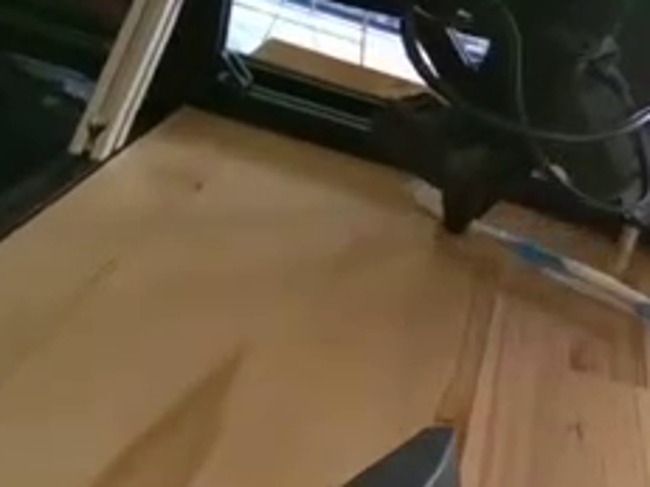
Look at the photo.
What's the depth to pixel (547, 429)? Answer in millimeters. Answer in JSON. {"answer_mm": 408}
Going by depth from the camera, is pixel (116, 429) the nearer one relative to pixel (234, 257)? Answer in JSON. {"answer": true}
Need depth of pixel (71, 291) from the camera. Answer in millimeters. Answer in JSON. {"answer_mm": 444}
